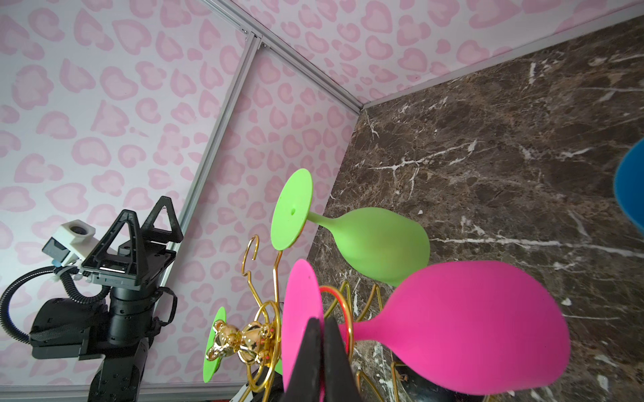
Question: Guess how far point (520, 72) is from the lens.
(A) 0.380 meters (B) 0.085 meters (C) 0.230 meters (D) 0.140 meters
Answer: (A)

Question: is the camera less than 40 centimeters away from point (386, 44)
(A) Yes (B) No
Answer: (B)

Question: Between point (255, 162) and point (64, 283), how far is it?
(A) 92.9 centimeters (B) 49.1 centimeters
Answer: (B)

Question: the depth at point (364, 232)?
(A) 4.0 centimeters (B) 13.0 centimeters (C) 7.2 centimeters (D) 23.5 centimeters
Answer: (D)

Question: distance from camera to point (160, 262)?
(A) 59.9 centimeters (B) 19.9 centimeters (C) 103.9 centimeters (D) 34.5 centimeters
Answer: (D)

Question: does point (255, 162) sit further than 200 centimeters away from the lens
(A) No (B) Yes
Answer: (A)

